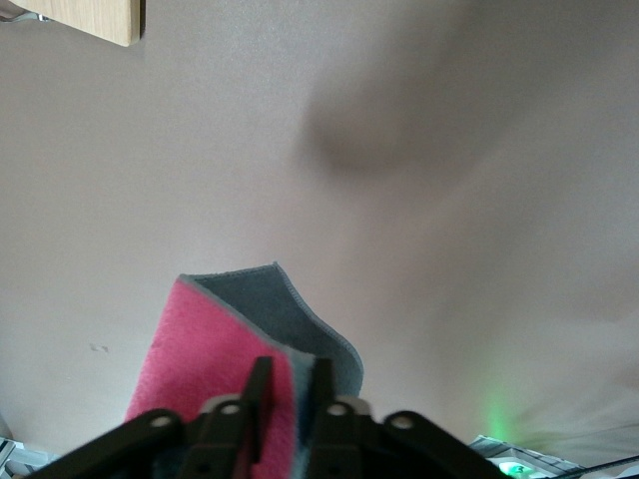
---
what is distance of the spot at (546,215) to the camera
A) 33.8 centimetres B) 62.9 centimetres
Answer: A
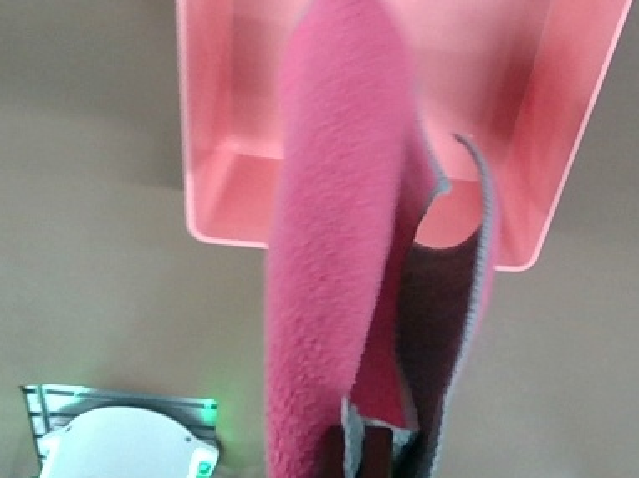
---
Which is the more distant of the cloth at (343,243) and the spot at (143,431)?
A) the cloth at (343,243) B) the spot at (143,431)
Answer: B
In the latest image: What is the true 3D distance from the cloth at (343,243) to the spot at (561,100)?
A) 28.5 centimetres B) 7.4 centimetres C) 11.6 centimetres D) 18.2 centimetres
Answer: A
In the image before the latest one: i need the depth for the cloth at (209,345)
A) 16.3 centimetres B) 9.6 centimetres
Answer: A
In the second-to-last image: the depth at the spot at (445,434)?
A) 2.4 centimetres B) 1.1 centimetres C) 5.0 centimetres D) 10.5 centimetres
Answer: D
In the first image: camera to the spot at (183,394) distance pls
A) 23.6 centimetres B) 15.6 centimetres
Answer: B
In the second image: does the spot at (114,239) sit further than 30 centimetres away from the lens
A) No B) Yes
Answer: B
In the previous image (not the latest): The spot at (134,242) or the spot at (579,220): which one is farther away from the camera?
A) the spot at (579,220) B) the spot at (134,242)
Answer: B
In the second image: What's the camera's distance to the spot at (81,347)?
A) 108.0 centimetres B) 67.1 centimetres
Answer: B
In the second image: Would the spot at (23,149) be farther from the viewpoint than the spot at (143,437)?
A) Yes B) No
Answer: B
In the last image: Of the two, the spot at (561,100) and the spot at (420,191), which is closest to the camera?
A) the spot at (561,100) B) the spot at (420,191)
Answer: B
